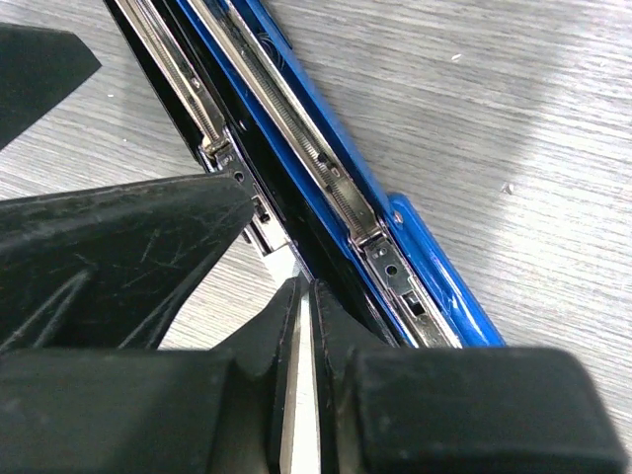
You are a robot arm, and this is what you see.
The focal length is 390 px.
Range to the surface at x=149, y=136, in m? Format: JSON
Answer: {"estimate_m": 0.191}
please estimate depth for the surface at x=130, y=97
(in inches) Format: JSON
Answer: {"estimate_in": 7.4}
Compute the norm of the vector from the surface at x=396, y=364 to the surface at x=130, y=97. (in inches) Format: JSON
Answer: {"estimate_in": 7.8}
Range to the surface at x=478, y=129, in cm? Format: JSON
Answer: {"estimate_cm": 14.9}
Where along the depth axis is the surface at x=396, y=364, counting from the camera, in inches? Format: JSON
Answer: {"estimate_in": 1.3}
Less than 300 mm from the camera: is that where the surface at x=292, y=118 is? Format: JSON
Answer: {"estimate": true}
